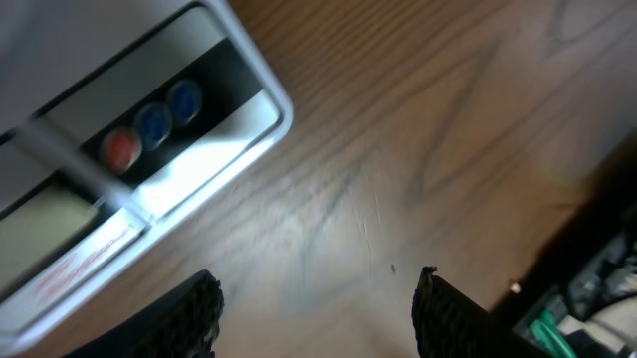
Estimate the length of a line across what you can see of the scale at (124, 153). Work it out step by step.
True span ≈ 6.1 cm
Edge pixels: (49, 102), (161, 237)
Span in the image = √((161 - 49)² + (237 - 102)²) = 175 px
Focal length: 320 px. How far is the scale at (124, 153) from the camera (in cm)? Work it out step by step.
Distance from the camera = focal length × true span / span in the image = 320 × 6.1 / 175 = 11.2 cm
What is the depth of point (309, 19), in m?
0.146
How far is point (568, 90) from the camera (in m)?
0.233
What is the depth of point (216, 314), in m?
0.096
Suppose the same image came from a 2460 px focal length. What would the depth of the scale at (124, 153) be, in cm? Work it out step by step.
Distance from the camera = focal length × true span / span in the image = 2460 × 6.1 / 175 = 85.7 cm
